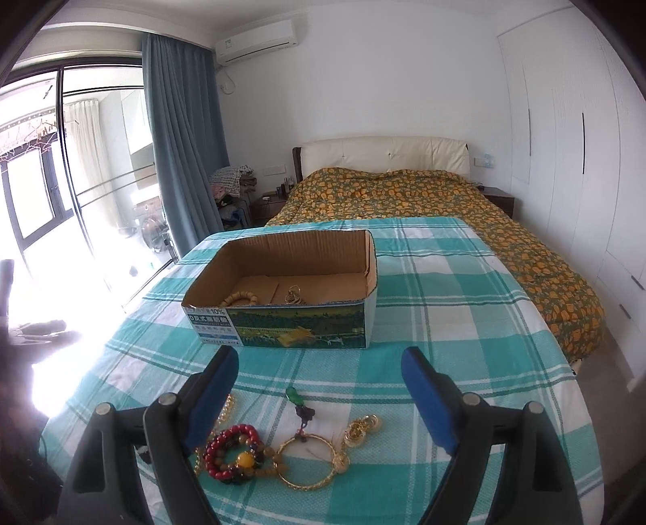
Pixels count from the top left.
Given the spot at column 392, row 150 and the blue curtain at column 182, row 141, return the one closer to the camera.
The blue curtain at column 182, row 141.
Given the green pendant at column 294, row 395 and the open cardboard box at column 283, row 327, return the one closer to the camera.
The green pendant.
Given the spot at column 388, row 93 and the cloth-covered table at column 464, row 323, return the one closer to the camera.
The cloth-covered table at column 464, row 323.
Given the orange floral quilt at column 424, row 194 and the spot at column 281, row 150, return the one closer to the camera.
The orange floral quilt at column 424, row 194.
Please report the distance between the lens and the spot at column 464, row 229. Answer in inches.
Approximately 23.6in.
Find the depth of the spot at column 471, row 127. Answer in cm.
Approximately 179.5cm.
